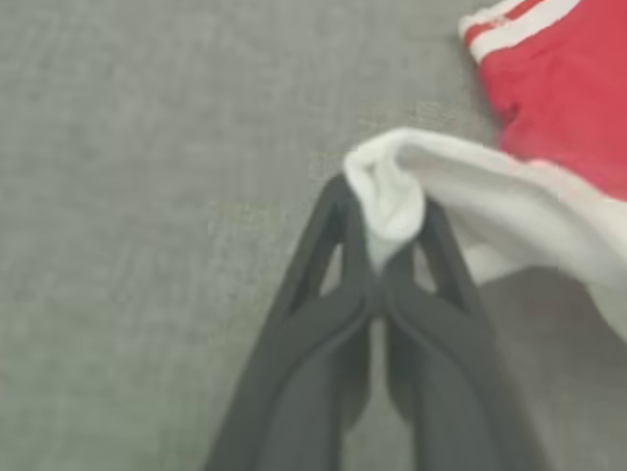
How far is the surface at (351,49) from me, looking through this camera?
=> About 7.9 inches from the camera.
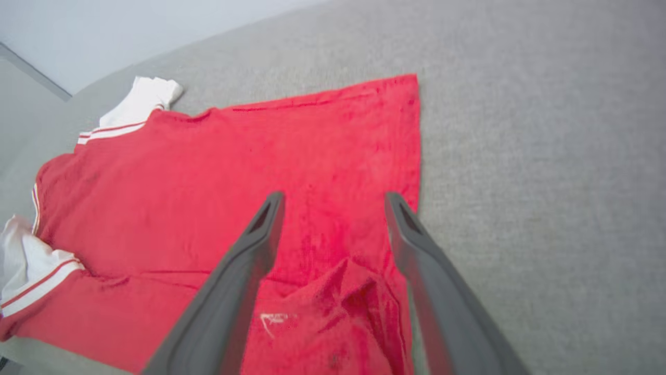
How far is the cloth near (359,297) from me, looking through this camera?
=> About 5.4 inches from the camera.
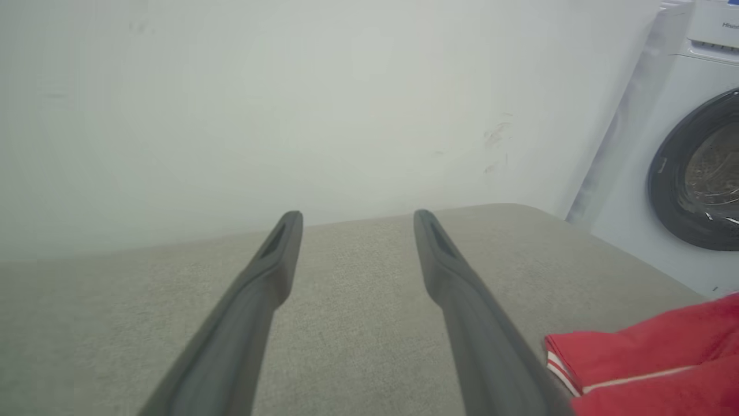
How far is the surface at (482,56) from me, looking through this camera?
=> About 24.5 inches from the camera.
